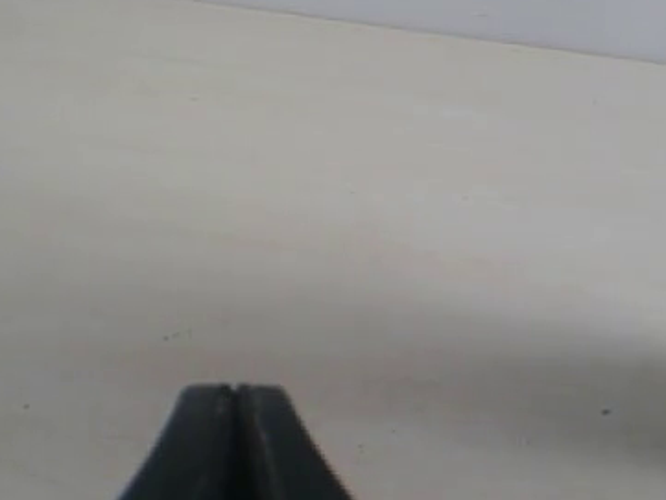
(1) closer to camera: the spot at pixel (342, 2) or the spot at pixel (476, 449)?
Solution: The spot at pixel (476, 449).
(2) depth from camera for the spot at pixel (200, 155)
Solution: 0.503 metres.
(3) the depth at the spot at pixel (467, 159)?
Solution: 0.549 metres.
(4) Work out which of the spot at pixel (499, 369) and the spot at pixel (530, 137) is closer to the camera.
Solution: The spot at pixel (499, 369).
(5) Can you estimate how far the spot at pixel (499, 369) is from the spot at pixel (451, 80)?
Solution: 0.281 metres.
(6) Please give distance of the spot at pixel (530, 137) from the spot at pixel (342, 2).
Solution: 0.189 metres.
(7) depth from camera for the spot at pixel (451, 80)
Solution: 0.633 metres.
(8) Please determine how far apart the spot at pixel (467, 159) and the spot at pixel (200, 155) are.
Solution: 0.160 metres.
